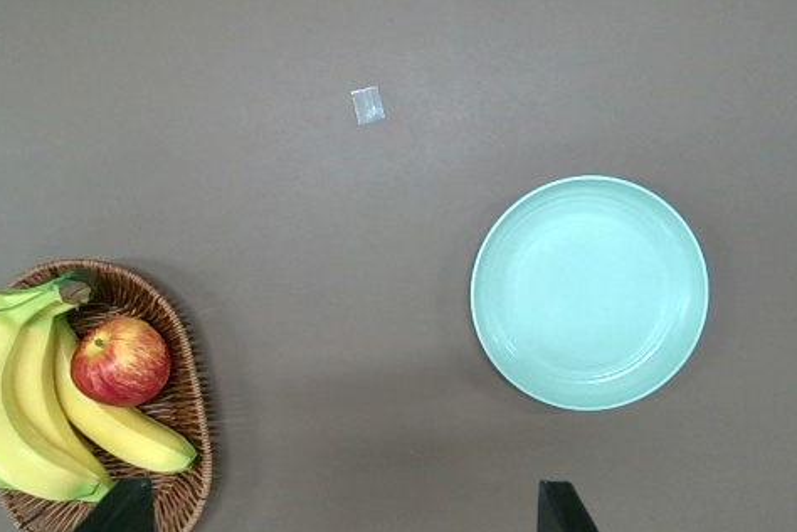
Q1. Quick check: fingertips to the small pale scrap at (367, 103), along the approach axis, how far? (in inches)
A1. Approximately 16.6in.

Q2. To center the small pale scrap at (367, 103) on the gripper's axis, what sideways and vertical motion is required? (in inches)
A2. 0.4in left; 6.0in up.

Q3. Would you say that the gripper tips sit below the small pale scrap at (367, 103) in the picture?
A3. Yes.

